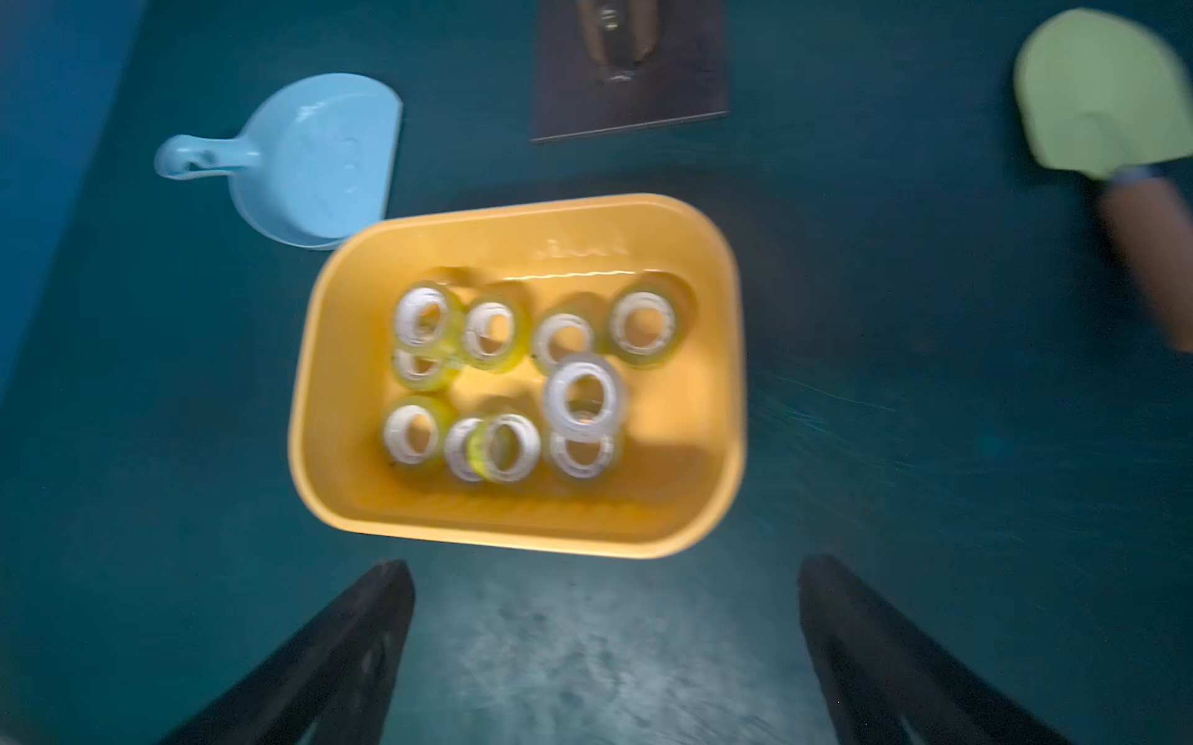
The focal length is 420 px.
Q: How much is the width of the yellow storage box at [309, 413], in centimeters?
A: Around 17.1 centimeters
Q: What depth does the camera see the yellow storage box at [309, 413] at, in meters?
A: Around 0.245 meters
